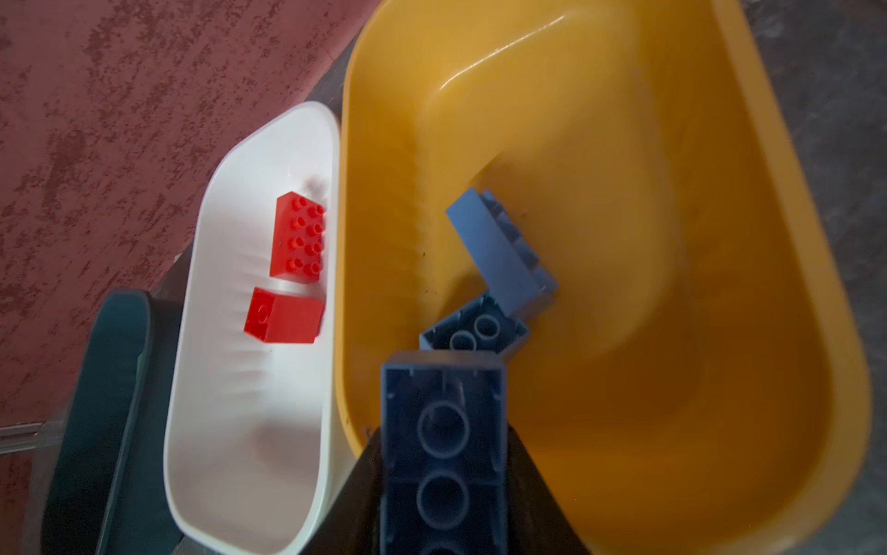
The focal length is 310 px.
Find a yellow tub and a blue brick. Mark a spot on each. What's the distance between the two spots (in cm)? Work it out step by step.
Yellow tub: pixel (688, 378), depth ≈ 12.6 cm
Blue brick: pixel (519, 280), depth ≈ 13.9 cm
Offset across the image ≈ 7.5 cm
Depth offset = 13.9 - 12.6 = 1.3 cm
Straight-line distance = √(offset across the image² + depth offset²) = √(7.5² + 1.3²) = 7.6 cm
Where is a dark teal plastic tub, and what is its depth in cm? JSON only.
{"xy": [103, 432], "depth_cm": 34.6}
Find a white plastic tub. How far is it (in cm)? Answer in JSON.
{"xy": [257, 457], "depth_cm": 24.0}
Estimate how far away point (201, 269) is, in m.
0.246
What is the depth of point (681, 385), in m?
0.127
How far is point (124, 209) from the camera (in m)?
0.373
